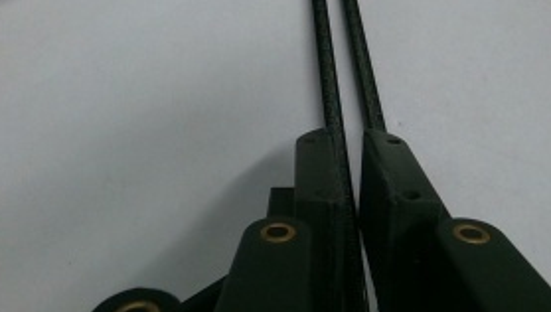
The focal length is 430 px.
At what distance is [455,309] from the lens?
62 millimetres

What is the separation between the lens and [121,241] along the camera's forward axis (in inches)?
4.32

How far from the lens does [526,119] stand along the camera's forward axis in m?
0.127

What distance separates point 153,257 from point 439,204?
70 mm

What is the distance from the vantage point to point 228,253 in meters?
0.110

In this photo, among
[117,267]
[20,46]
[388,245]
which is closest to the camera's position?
[388,245]

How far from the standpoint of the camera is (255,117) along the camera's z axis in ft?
0.405

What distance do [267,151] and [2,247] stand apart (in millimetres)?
68

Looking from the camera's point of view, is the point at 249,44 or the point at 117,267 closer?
the point at 117,267

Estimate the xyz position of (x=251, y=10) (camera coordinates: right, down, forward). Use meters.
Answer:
(-0.007, -0.047, 0.137)

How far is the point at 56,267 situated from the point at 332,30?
101mm

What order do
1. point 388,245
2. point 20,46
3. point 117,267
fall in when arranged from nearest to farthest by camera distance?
point 388,245, point 117,267, point 20,46

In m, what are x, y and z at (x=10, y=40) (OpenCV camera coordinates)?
(-0.076, -0.034, 0.129)

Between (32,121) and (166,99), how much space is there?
0.035 m

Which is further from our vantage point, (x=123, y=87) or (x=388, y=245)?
(x=123, y=87)

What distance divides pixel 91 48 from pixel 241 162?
57 millimetres

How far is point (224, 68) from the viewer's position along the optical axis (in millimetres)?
129

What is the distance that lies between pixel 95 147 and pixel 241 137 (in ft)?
0.127

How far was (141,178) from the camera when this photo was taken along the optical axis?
0.116 m

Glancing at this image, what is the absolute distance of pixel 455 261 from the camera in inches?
2.45

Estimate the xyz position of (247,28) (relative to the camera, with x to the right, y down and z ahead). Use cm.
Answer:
(-0.8, -4.0, 13.4)

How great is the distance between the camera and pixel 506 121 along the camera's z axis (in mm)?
127
